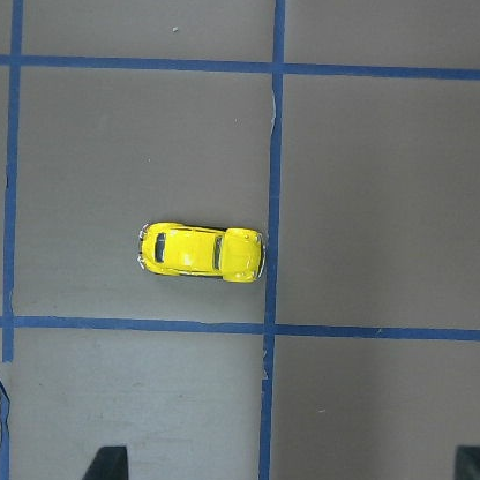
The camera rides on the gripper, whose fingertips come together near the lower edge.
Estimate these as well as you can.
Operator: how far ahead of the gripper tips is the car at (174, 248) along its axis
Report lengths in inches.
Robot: 12.1 in
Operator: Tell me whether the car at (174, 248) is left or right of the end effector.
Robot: left
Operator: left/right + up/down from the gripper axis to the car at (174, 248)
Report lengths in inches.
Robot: 2.9 in left and 1.6 in up
